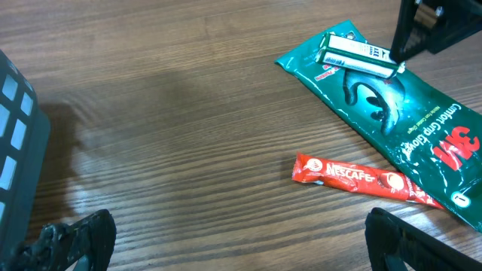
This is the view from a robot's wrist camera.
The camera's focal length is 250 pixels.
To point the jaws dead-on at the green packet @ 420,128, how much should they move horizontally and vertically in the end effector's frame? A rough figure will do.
20 centimetres right, 4 centimetres down.
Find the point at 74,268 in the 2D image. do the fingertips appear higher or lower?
Higher.
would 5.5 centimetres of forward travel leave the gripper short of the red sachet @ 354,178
Yes.
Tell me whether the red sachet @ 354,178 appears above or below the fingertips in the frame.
Above.
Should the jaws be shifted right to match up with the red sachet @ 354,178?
Yes.
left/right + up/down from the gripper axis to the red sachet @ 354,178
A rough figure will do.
11 centimetres right, 7 centimetres down.
